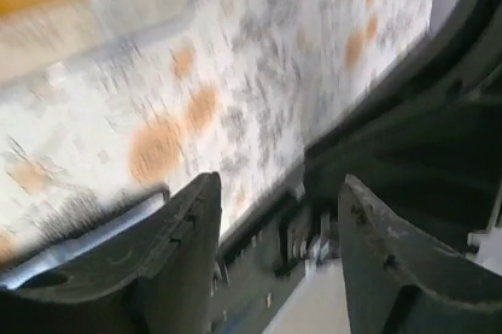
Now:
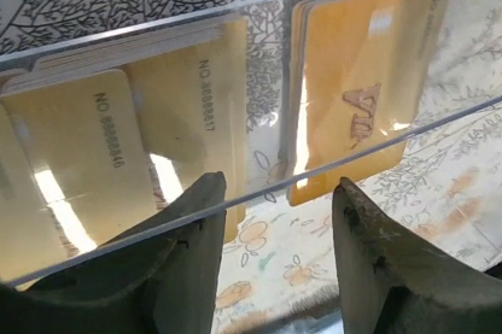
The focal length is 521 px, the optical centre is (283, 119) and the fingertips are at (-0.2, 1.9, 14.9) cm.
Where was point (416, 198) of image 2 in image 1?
[136, 72]
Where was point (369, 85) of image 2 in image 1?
out of view
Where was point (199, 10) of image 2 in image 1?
out of view
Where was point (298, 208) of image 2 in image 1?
out of view
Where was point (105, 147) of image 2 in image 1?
out of view
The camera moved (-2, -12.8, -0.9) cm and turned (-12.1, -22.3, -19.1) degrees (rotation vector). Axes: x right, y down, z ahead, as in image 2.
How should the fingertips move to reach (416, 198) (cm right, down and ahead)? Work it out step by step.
Same point in image 1: (136, 72)
Lens distortion: small
With the camera's turn undone = (136, 72) rotated by (12.1, 22.3, 19.1) degrees = (381, -53)
Disparity in y = -53 - 198 = -251 px
Pixels from centre = -53 - 119 = -172 px
Depth = (focal length * move down - pixels from centre * move ahead) / disparity = (521 * (-12.8) - (-172) * (-0.9)) / (-251) = (-6668.8 - 154.8) / (-251) = -6823.6 / (-251) = 27.2 cm
Right of the camera = (x - centre x) * depth / focal length = (416 - 283) * 27.2 / 521 = 6.9 cm
Down from the camera = (y - centre y) * depth / focal length = (198 - 119) * 27.2 / 521 = 4.1 cm
Offset = (right, down, depth) - fingertips = (6.9, 4.1, 27.2) - (-0.2, 1.9, 14.9) = (7.1, 2.2, 12.3) cm
Would the fingertips close on that exact spot? no
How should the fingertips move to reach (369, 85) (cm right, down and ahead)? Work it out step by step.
Same point in image 1: out of view, so can't triangulate
Depth by eye ≈ 17.9 cm
Right of the camera = (x - centre x) * depth / focal length = (369 - 283) * 17.9 / 521 = 3.0 cm
Down from the camera = (y - centre y) * depth / focal length = (85 - 119) * 17.9 / 521 = -1.2 cm
Offset = (right, down, depth) - fingertips = (3.0, -1.2, 17.9) - (-0.2, 1.9, 14.9) = (3.2, -3.1, 3.0) cm
Would the fingertips close on that exact spot? no
